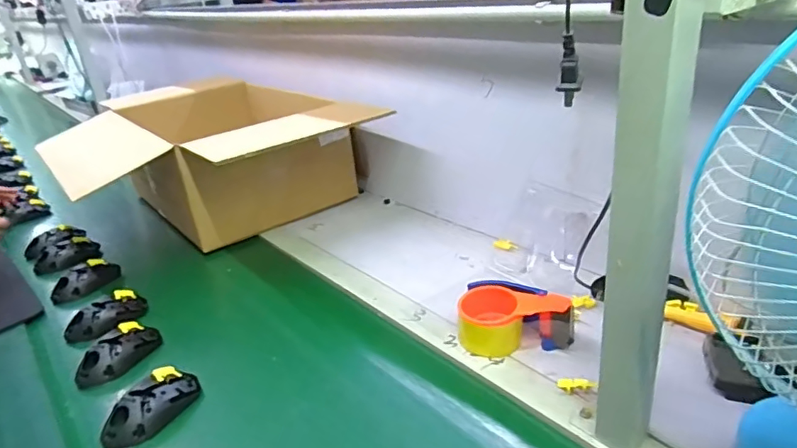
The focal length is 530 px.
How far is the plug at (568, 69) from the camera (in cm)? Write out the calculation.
Edge pixels: (573, 34), (564, 105)
Real span ≈ 5.4 cm
Span in pixels = sqrt((573 - 564)^2 + (105 - 34)^2) = 72 px
Distance from the camera = focal length * real span / span in pixels = 530 * 5.4 / 72 = 39.8 cm
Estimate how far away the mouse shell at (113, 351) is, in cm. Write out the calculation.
Edge pixels: (76, 385), (153, 327)
Real span ≈ 13.2 cm
Span in pixels = sqrt((153 - 76)^2 + (385 - 327)^2) = 96 px
Distance from the camera = focal length * real span / span in pixels = 530 * 13.2 / 96 = 72.9 cm
